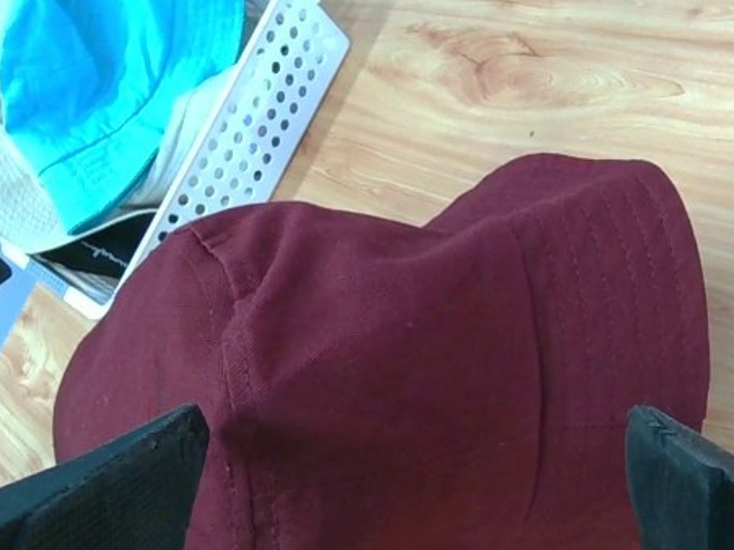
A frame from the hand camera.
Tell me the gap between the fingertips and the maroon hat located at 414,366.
2.0 centimetres
